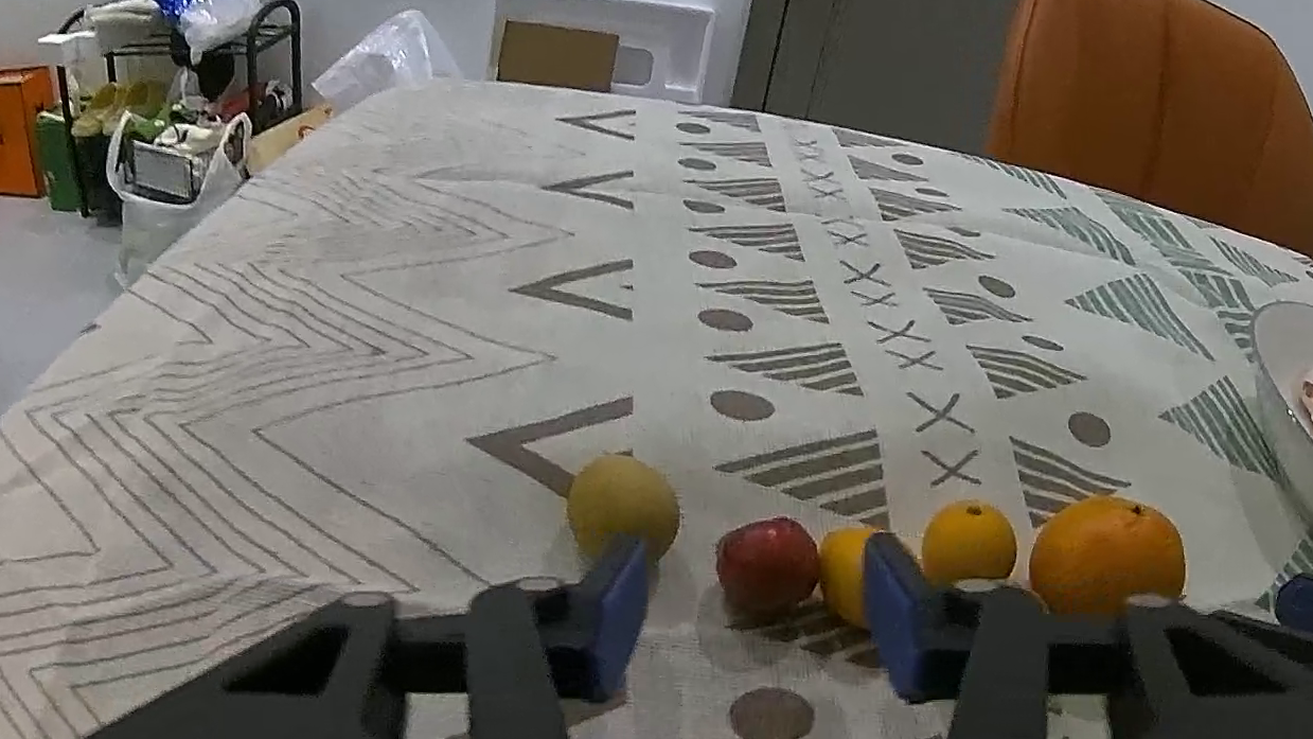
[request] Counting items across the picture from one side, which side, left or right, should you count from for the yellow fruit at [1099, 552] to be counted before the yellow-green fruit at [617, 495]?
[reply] Right
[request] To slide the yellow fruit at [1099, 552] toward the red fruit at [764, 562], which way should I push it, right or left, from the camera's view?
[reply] Left
